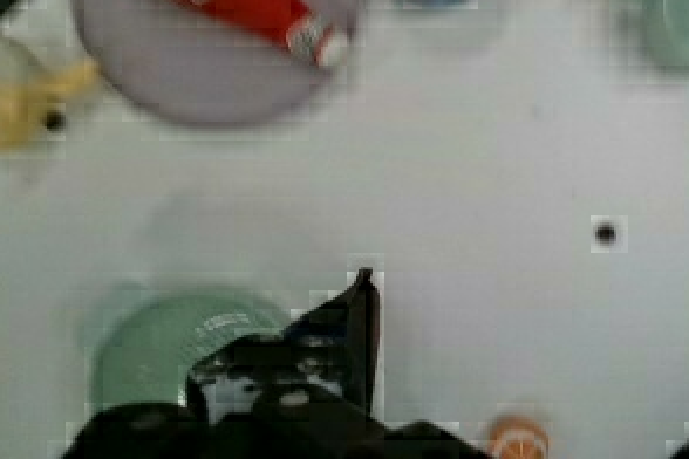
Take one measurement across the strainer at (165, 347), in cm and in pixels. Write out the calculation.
True span ≈ 16.7 cm
Endpoints: (92, 400), (245, 292)
Span in the image = √((245 − 92)² + (400 − 292)²) = 187 px
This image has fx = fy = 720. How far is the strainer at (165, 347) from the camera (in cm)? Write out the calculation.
Distance = focal length × true span / span in the image = 720 × 16.7 / 187 = 64.3 cm
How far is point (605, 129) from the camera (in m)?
0.656
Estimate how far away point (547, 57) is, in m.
0.657
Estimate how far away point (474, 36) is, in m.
0.659
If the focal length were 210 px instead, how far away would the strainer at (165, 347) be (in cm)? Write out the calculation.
Distance = focal length × true span / span in the image = 210 × 16.7 / 187 = 18.8 cm
